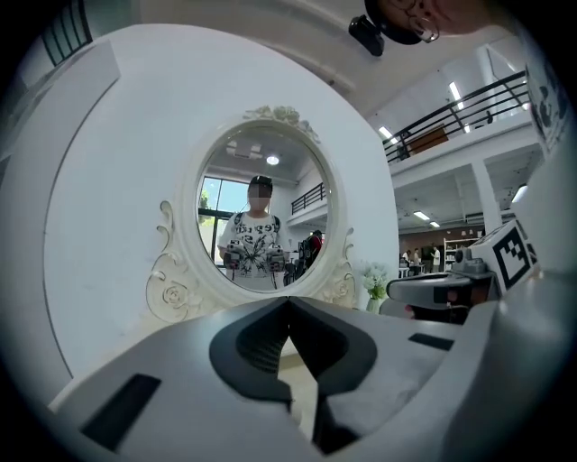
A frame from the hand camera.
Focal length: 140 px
(1) How far from the camera would you say point column 237, row 205 is? I need it in inches. Leave out the unit.
Solution: 15.2
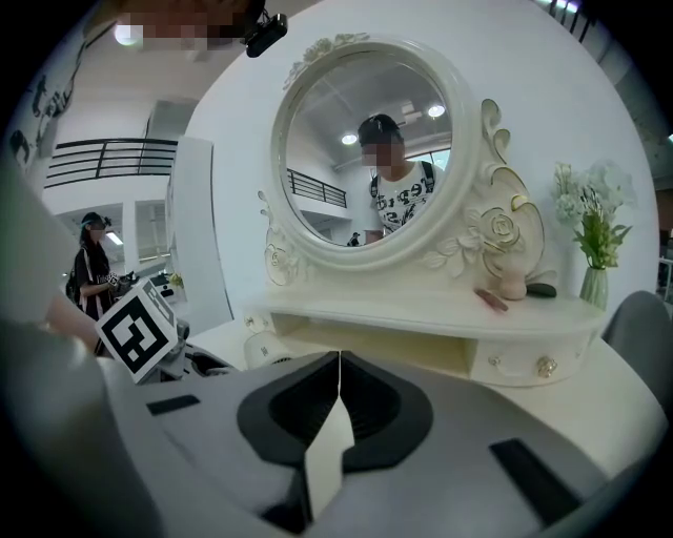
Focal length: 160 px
(2) How far from the camera would you say point column 222, row 319 is? I need it in inches. Leave out the unit.
Solution: 34.7
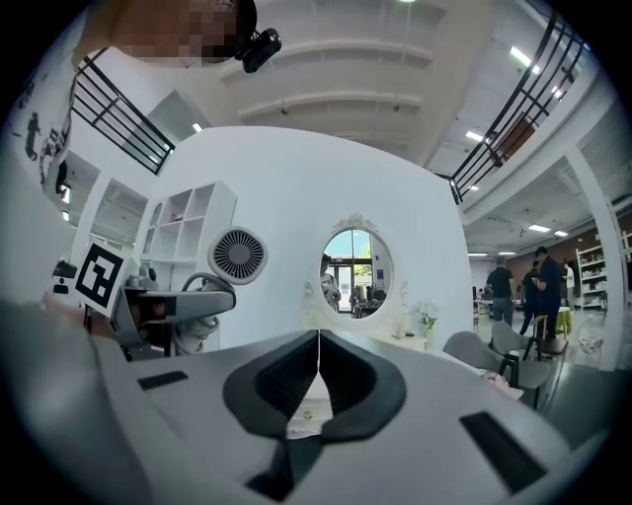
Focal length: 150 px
(3) How far from the camera would you say point column 375, row 143 is? I need it in inches. Leave out the unit.
Solution: 158.8
